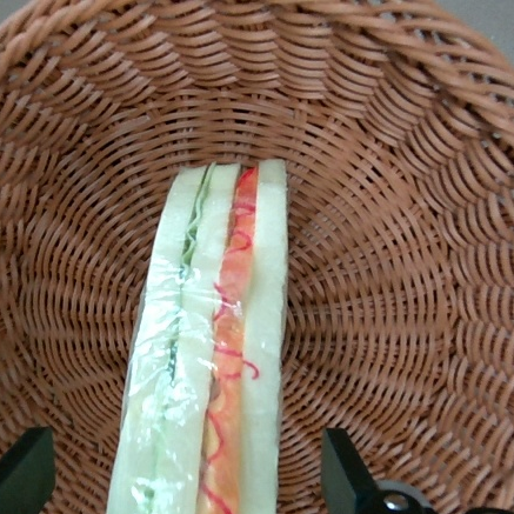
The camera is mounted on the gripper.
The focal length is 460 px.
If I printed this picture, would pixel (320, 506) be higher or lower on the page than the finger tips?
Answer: lower
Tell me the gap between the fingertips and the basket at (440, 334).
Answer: ~12.9 centimetres
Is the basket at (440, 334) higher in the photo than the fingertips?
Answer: yes
